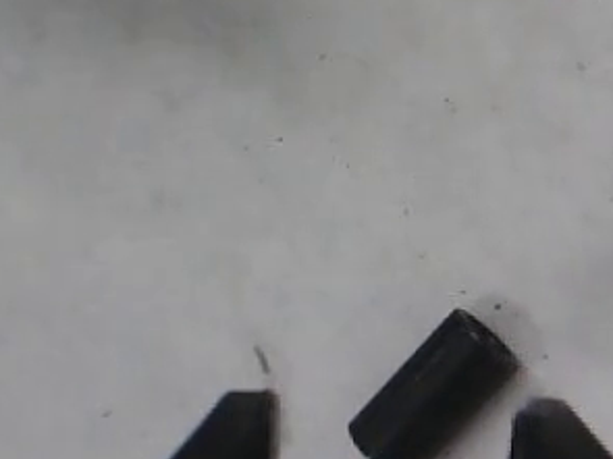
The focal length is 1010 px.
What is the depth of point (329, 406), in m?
0.220
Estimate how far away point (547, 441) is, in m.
0.107
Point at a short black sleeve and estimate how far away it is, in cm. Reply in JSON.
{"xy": [435, 395], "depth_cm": 20.1}
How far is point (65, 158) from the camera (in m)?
0.245
